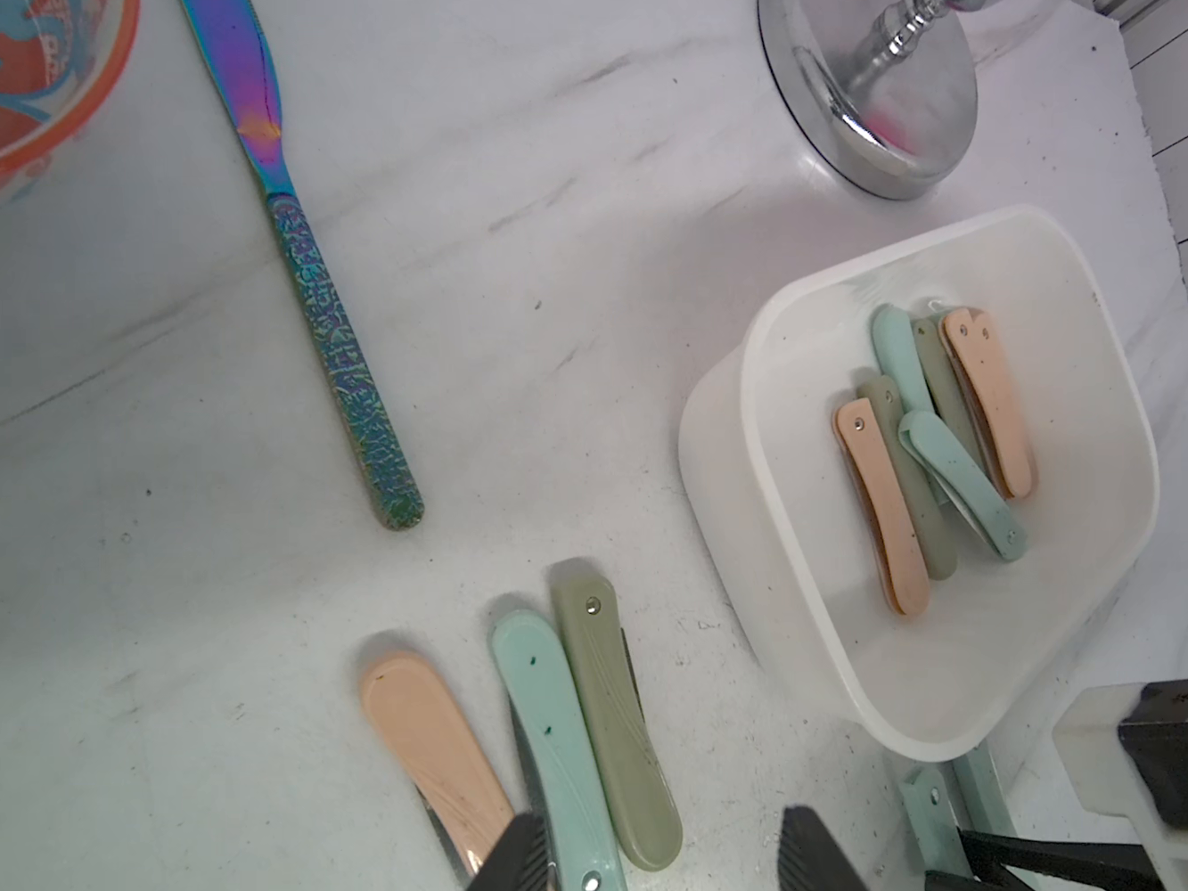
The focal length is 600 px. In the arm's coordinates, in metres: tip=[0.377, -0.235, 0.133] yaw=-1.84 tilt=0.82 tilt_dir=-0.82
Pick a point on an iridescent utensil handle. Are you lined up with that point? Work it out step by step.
Iridescent utensil handle: pixel (388, 476)
Where the gripper would land, going straight down: (475, 735)
Gap right in the image: about -0.031 m
Gap up in the image: about 0.074 m
Image right, in the arm's axes = (cos(yaw), sin(yaw)) = (cos(-1.84), sin(-1.84)) = (-0.266, -0.964)
Image up, in the arm's axes = (-sin(yaw), cos(yaw)) = (0.964, -0.266)
Move = gap right * image right + gap up * image up = -0.031 * (-0.266, -0.964) + 0.074 * (0.964, -0.266) = (0.080, 0.010) m
New position = tip + move = (0.377, -0.235) + (0.080, 0.010) = (0.457, -0.225) m
Length of the move = sqrt(0.080^2 + 0.010^2) = 0.081 m
Lined up (within 0.02 m)? 0.081 >= 0.02, so no
